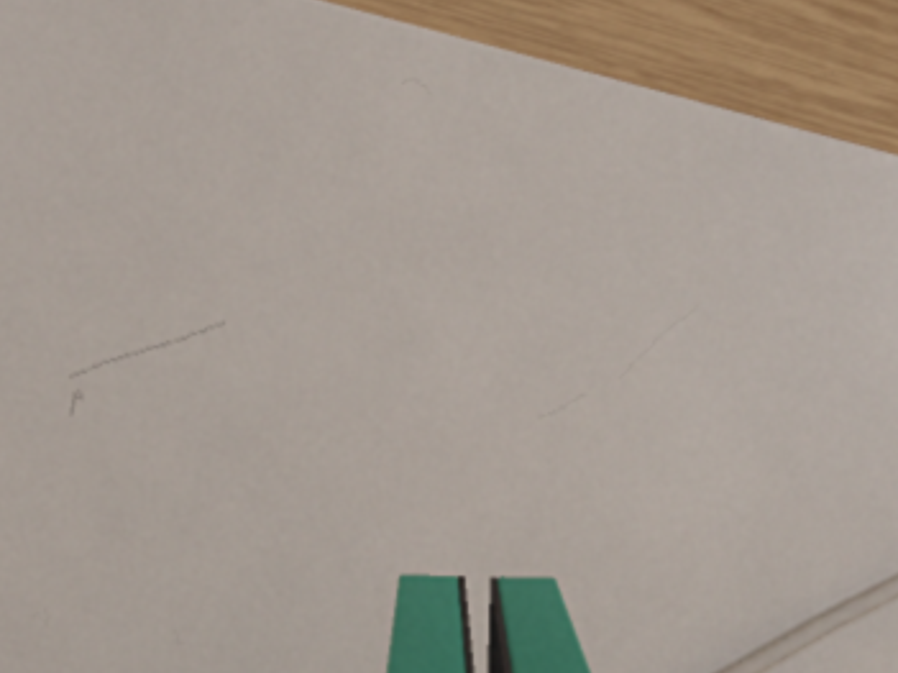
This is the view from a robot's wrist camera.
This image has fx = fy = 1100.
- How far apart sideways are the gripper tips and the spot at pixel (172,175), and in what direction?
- 5.3 cm to the left.
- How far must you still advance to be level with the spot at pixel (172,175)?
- Roughly 5.5 cm ahead of the tips.
